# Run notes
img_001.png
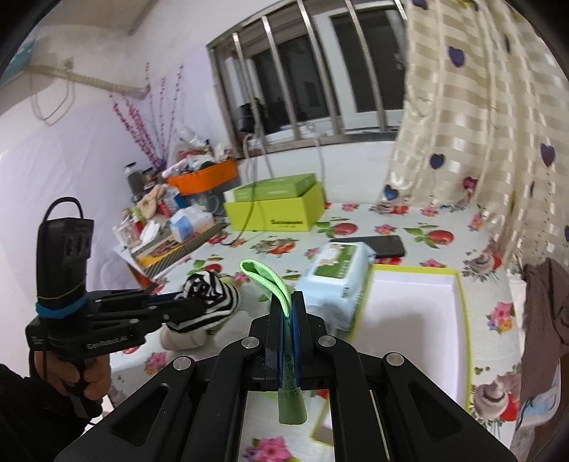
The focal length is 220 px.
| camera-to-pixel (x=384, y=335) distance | 25 cm |
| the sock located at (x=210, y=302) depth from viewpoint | 18 cm |
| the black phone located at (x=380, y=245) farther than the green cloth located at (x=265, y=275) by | 30 cm |
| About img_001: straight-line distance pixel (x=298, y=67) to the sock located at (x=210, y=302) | 79 cm |
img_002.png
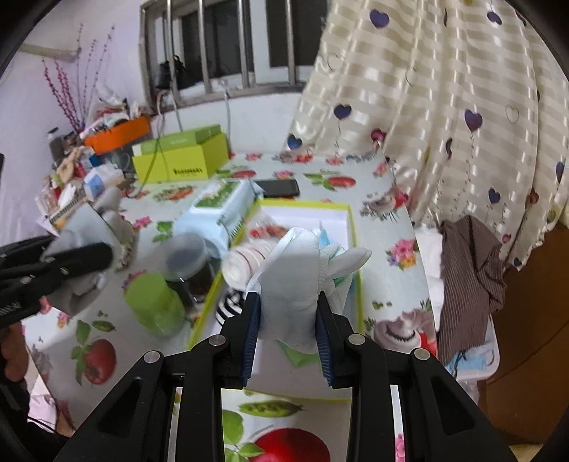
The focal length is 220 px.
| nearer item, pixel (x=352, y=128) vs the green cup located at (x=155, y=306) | the green cup located at (x=155, y=306) |
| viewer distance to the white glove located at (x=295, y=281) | 10 cm |
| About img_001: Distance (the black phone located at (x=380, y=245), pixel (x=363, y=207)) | 23 cm |
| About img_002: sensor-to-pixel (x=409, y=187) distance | 56 cm |
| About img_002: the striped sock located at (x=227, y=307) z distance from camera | 21 cm |
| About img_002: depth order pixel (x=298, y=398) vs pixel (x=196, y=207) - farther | pixel (x=196, y=207) |
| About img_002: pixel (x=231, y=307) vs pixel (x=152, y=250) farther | pixel (x=152, y=250) |
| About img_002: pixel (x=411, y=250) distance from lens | 27 cm |
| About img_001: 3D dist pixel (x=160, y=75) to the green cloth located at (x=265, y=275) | 125 cm |
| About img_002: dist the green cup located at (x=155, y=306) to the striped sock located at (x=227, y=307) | 8 cm |
